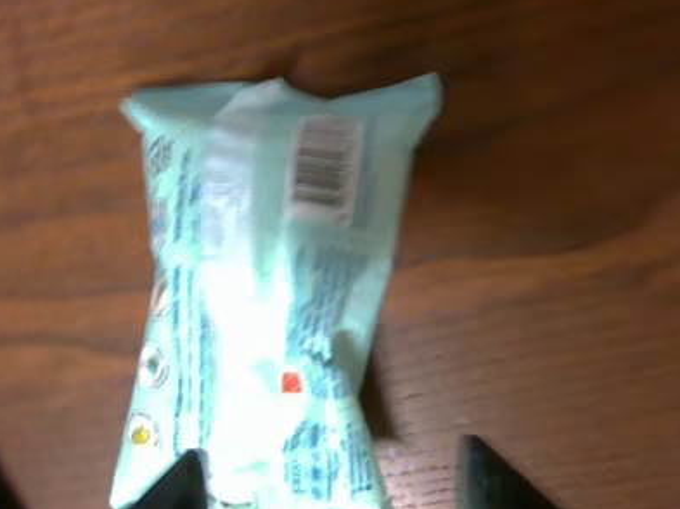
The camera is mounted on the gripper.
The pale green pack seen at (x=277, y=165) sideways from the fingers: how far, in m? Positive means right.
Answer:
-0.011
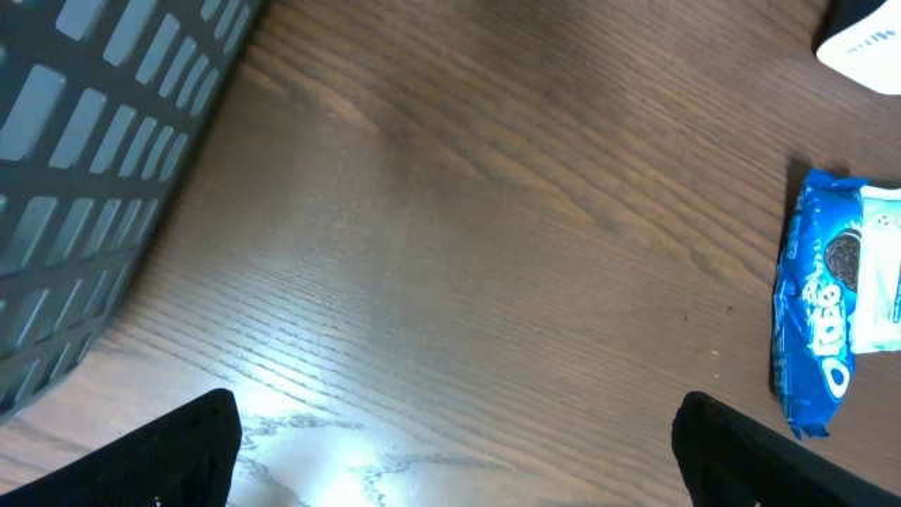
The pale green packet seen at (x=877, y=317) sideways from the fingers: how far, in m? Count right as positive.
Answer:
0.322
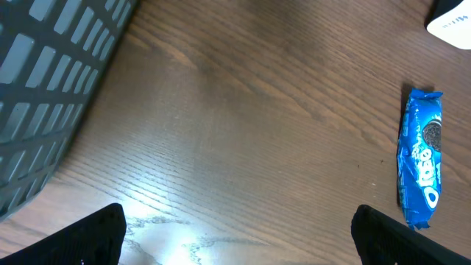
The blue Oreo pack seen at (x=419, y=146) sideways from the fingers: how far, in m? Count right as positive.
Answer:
0.255
